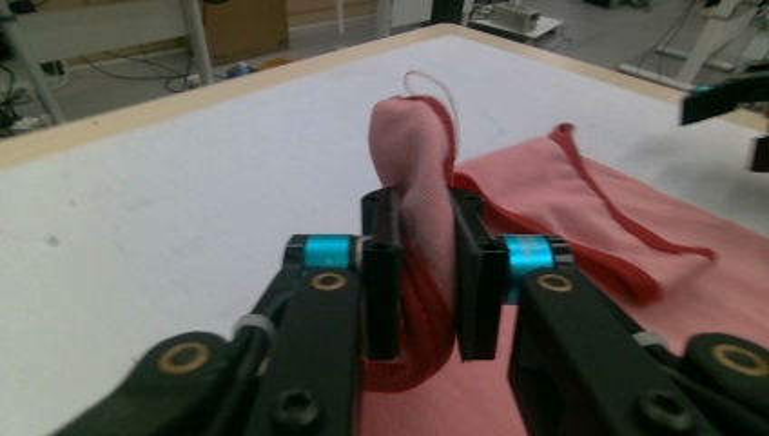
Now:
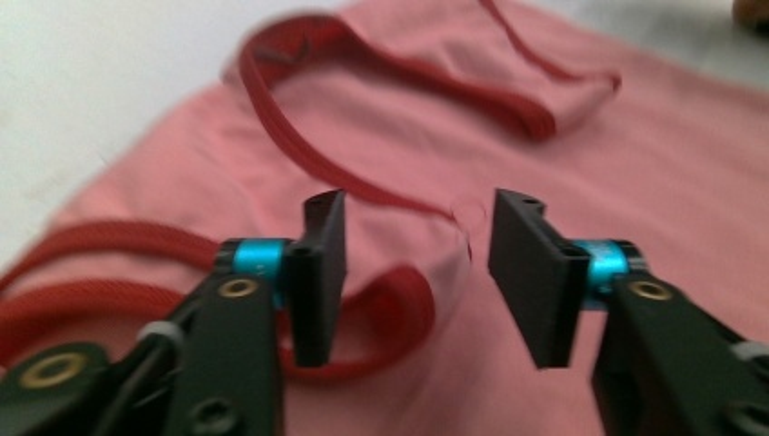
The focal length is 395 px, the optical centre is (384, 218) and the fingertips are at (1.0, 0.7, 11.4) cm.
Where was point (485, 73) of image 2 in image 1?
[586, 236]
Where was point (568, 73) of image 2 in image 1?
[662, 242]
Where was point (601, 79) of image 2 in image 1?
[698, 251]
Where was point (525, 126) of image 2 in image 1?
[628, 288]
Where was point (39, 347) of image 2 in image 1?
out of view
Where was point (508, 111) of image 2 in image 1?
[612, 274]
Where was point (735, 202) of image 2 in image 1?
out of view
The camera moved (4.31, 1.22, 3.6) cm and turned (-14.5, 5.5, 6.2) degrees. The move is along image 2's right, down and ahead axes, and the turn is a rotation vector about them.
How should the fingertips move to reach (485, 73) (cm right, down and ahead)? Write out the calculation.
In image 1: (586, 236)
Lens distortion: small
Without the rotation = (586, 236) rotated by (14.5, -5.5, -6.2) degrees = (540, 117)
Disparity in x = 540 - 485 = 55 px
Pixels from centre = 540 - 384 = 156 px
Depth = (focal length × move right - pixels from centre × move ahead) / disparity = (395 × 4.31 - 156 × 3.6) / 55 = (1702.45 - 561.6) / 55 = 1140.85 / 55 = 20.7 cm
Right of the camera = (x - centre x) × depth / focal length = (485 - 384) × 20.7 / 395 = 5.3 cm
Down from the camera = (y - centre y) × depth / focal length = (73 - 218) × 20.7 / 395 = -7.6 cm
From the fingertips = (right, down, depth) - fingertips = (5.3, -7.6, 20.7) - (1.0, 0.7, 11.4) = (4.3, -8.3, 9.3) cm
Between the fingers? no
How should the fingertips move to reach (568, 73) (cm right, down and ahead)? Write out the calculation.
In image 1: (662, 242)
Lens distortion: small
Without the rotation = (662, 242) rotated by (14.5, -5.5, -6.2) degrees = (610, 115)
Disparity in x = 610 - 568 = 42 px
Pixels from centre = 610 - 384 = 226 px
Depth = (focal length × move right - pixels from centre × move ahead) / disparity = (395 × 4.31 - 226 × 3.6) / 42 = (1702.45 - 813.6) / 42 = 888.85 / 42 = 21.2 cm
Right of the camera = (x - centre x) × depth / focal length = (568 - 384) × 21.2 / 395 = 9.9 cm
Down from the camera = (y - centre y) × depth / focal length = (73 - 218) × 21.2 / 395 = -7.8 cm
From the fingertips = (right, down, depth) - fingertips = (9.9, -7.8, 21.2) - (1.0, 0.7, 11.4) = (8.9, -8.5, 9.8) cm
Between the fingers? no
